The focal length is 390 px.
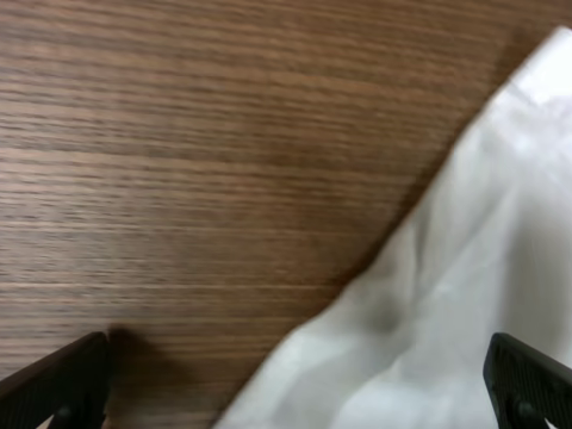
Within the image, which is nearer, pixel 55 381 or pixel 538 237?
pixel 55 381

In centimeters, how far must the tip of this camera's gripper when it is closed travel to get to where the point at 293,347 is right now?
1.7

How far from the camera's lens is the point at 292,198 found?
0.113 meters

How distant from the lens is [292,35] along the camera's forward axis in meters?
0.114

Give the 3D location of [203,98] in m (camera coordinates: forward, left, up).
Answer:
(0.110, 0.023, 0.033)

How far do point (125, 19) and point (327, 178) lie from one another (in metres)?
0.071

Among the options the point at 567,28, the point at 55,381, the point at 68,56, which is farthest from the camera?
the point at 567,28

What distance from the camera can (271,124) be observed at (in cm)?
11.3

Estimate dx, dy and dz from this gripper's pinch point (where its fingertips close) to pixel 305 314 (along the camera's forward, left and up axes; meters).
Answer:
(0.019, -0.003, 0.005)

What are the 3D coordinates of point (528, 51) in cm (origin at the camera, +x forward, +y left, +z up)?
(12.6, -8.2, 5.5)

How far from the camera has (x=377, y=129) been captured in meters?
0.117

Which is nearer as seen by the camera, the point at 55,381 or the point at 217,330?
the point at 55,381

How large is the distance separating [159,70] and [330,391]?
0.104m

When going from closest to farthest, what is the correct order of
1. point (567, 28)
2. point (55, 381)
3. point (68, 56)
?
point (55, 381) → point (68, 56) → point (567, 28)

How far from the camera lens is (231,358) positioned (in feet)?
0.364

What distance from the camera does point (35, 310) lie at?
103 millimetres

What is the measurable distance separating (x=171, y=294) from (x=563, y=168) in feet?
0.427

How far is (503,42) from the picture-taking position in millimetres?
124

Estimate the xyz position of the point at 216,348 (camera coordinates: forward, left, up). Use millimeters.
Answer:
(110, 20, -38)

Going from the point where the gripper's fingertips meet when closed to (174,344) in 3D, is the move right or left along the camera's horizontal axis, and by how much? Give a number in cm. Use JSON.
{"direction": "left", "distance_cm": 3.4}

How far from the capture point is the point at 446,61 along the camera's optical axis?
4.76 inches

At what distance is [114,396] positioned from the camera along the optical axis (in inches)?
4.17

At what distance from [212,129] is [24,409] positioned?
0.248ft

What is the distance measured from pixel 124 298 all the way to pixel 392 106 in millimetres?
96

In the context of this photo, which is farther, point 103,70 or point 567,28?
point 567,28

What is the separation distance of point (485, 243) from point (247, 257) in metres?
0.075

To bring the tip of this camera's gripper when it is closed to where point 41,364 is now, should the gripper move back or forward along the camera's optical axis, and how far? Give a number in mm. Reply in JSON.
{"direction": "back", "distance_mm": 19}
